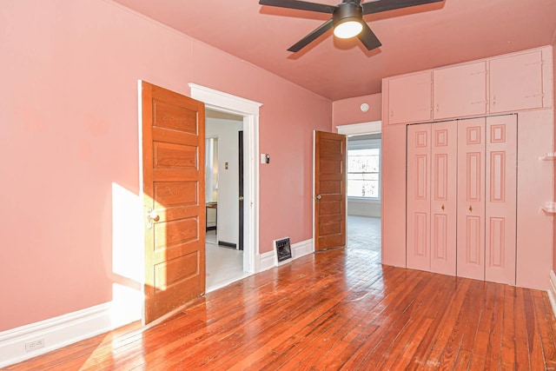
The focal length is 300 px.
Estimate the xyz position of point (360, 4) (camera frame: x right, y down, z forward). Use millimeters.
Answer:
(569, -1252, 2111)

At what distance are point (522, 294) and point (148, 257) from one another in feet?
13.1

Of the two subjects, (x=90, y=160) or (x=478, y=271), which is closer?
(x=90, y=160)

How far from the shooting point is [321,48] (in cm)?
354

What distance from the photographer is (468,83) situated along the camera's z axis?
396 cm

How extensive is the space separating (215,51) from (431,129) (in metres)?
3.05

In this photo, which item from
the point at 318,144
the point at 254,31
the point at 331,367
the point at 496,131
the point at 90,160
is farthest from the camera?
the point at 318,144

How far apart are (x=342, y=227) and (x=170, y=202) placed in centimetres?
372

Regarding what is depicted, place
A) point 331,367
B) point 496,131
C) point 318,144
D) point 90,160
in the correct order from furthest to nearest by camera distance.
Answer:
point 318,144 > point 496,131 > point 90,160 > point 331,367

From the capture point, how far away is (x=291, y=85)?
486 cm

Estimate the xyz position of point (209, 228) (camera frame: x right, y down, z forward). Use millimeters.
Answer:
(-1714, 1070, 7660)

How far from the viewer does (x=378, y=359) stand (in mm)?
2197

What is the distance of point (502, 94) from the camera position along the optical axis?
375cm

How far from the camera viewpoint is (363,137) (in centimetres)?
1043

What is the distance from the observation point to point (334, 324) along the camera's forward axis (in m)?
2.72

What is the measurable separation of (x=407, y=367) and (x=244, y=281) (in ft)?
7.26

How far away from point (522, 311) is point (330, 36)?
3.39 metres

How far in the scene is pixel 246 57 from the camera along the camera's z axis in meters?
3.86

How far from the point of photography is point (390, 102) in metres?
4.55

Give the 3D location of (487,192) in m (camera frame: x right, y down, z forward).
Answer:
(2.66, 0.09, 3.87)

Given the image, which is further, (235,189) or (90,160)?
(235,189)

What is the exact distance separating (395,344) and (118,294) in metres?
2.37

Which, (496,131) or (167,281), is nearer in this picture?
(167,281)
